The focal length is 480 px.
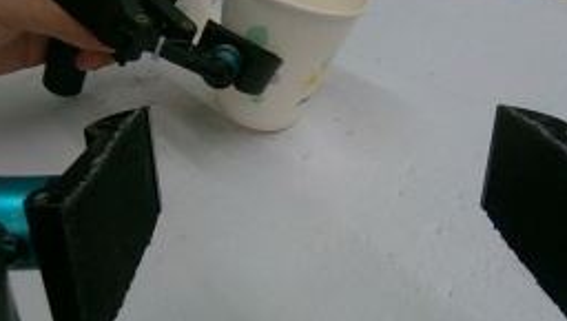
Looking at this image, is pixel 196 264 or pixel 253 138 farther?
pixel 253 138

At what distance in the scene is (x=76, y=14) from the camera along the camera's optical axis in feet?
0.725

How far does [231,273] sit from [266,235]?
2.5cm

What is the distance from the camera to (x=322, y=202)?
234 millimetres

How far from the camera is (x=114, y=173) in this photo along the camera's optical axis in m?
0.091

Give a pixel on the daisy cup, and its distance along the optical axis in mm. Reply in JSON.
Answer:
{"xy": [291, 32], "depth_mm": 227}

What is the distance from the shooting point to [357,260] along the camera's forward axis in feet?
0.683

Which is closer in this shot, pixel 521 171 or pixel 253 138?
pixel 521 171

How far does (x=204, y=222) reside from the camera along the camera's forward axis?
0.742ft

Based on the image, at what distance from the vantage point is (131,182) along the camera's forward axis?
0.099m

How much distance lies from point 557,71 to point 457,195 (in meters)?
0.151

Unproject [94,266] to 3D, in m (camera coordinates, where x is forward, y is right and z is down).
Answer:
(0.082, -0.032, 0.018)

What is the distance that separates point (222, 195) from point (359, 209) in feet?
0.222

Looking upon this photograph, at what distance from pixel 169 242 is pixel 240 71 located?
86 mm

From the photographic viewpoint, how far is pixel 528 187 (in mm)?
96

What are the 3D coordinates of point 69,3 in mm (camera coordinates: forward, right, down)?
(219, -98, -72)

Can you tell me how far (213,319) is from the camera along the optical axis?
0.188 m

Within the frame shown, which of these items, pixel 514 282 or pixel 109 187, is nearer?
pixel 109 187
